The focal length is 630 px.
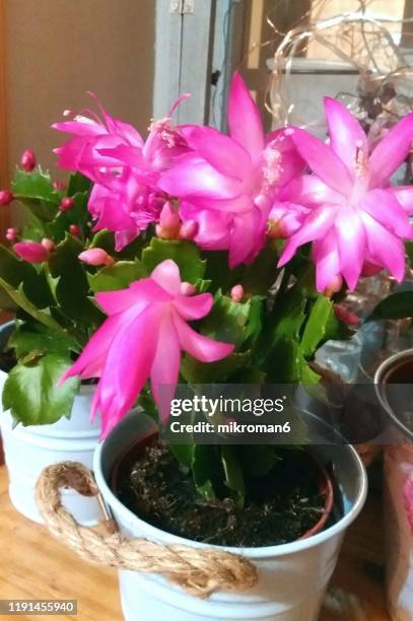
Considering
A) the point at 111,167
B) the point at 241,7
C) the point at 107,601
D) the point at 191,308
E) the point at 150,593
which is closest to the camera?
the point at 191,308

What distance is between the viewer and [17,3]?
3.58ft

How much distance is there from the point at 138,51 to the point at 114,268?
131 cm

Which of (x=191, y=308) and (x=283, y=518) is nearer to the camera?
(x=191, y=308)

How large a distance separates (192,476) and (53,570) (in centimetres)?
18

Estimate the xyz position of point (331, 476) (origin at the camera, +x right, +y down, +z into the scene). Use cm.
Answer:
(11, 14, 53)

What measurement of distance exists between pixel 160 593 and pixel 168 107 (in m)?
1.33

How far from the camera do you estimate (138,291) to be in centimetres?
30

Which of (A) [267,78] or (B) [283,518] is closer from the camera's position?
(B) [283,518]

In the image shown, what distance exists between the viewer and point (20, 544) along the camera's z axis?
613 mm

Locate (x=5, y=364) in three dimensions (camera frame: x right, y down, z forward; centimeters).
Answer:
(-20, 5, 62)

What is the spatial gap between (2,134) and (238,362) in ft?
2.56

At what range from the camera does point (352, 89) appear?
1282 millimetres

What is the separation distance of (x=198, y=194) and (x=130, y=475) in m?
0.29

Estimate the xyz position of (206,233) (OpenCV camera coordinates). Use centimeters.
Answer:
(0, -4, 35)

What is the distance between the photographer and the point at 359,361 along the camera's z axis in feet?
2.48

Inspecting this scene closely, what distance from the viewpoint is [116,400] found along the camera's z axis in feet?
0.95

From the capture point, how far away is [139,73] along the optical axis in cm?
153

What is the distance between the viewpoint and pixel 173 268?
0.31m

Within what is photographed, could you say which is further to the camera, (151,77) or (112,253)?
(151,77)

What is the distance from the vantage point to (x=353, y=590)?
583 mm

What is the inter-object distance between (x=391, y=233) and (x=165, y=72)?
136cm

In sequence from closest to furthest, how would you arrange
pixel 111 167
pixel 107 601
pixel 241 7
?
pixel 111 167 < pixel 107 601 < pixel 241 7
